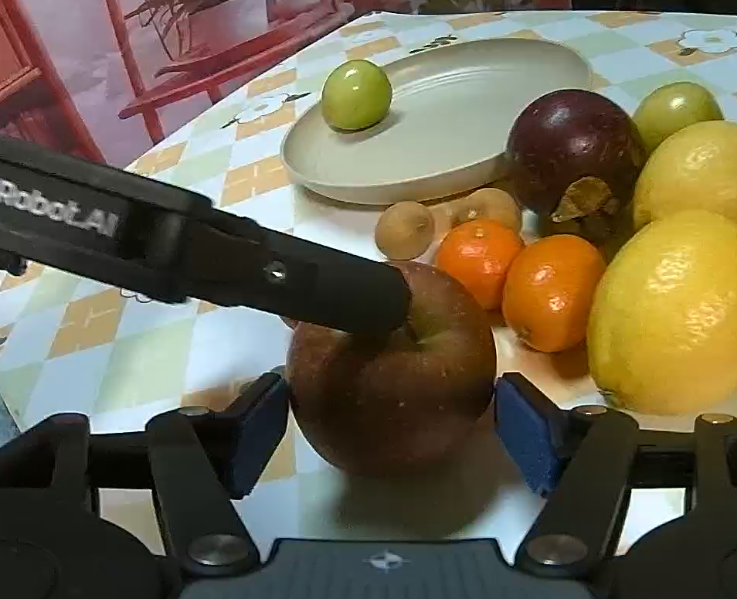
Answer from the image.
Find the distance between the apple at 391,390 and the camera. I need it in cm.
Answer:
around 12.9 cm
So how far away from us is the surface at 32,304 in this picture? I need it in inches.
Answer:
around 14.2 in
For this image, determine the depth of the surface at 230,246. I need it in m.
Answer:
around 0.106 m
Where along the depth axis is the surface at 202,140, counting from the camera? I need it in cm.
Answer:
around 48.5 cm
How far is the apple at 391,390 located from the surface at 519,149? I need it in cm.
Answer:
around 13.1 cm
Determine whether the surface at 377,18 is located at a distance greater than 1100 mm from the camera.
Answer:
no
